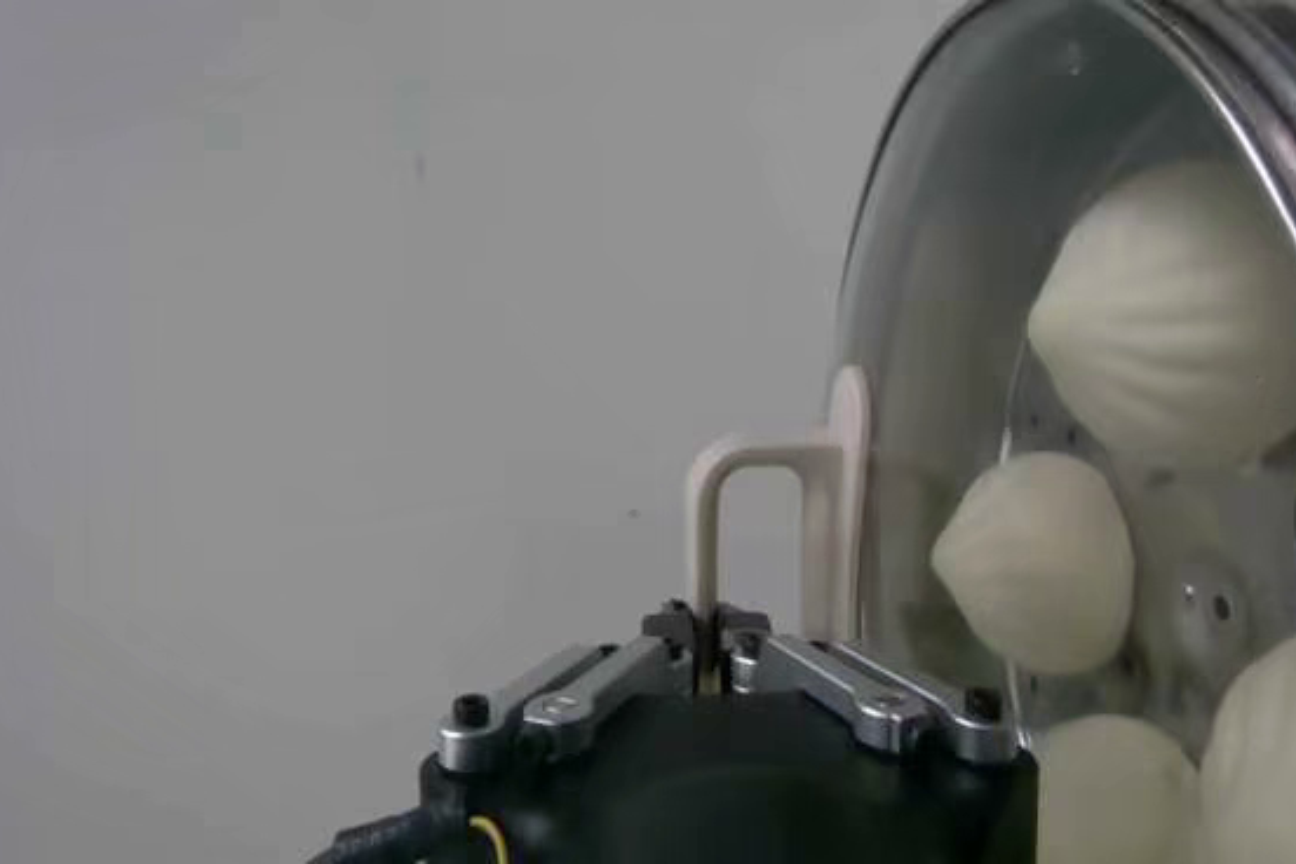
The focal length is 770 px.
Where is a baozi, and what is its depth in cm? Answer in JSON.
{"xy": [1034, 559], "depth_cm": 25.2}
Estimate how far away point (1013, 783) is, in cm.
14.6
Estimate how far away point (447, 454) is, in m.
0.520
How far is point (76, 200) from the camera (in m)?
0.507
